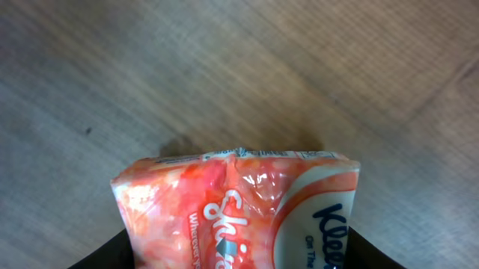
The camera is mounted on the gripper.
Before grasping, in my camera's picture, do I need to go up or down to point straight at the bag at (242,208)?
up

